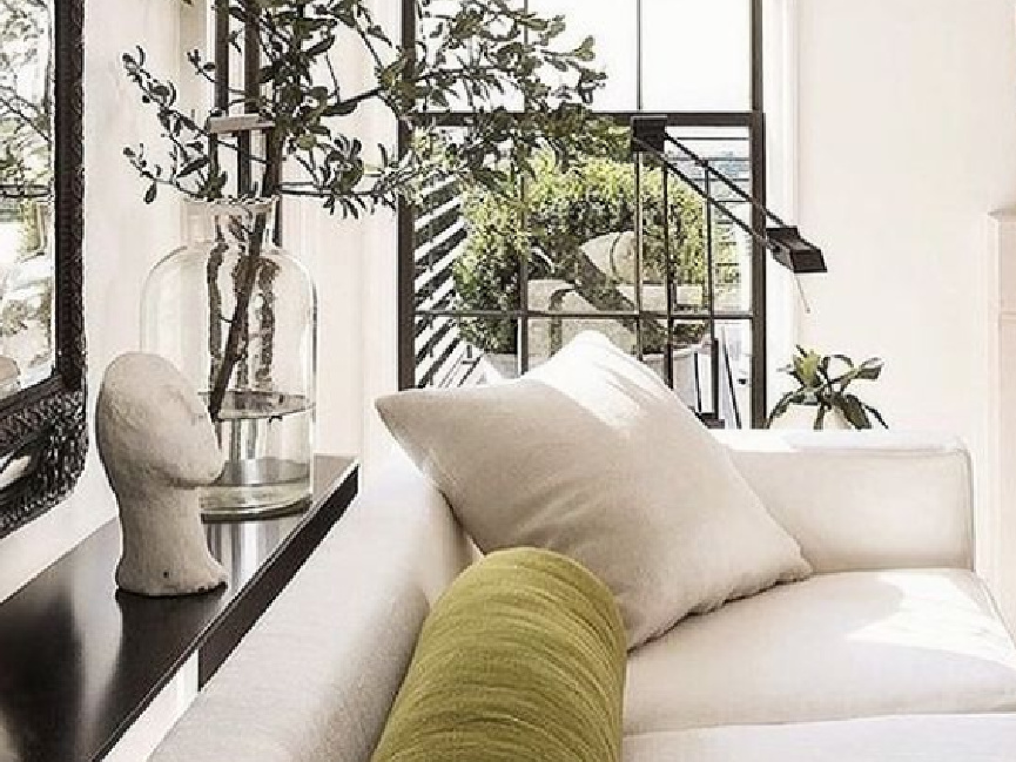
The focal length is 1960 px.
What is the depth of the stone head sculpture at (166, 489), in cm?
234.2
